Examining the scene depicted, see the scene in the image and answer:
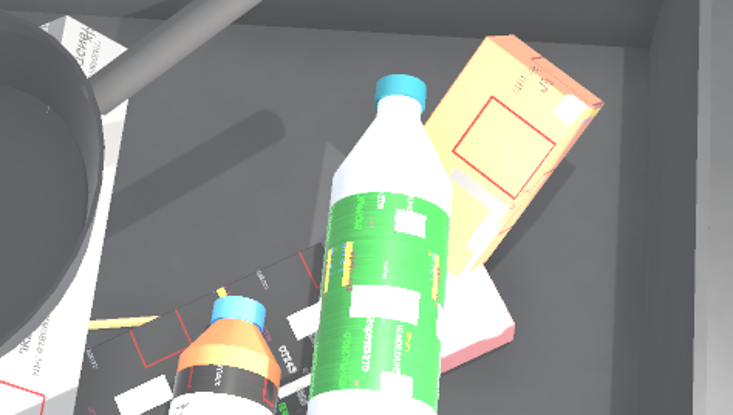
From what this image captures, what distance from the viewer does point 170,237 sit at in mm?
971

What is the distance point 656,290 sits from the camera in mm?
867

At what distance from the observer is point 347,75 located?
3.318ft

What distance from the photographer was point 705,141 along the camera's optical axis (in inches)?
29.25

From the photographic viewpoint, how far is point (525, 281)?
948mm

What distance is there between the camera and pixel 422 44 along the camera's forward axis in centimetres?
101.8

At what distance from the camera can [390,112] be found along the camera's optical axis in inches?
33.34

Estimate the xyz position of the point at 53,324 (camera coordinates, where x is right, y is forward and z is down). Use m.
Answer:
(-0.175, 0.809, 0.065)

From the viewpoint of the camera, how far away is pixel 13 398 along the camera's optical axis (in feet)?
2.558

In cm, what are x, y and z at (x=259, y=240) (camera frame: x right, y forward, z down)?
(-7.2, 96.8, 2.2)
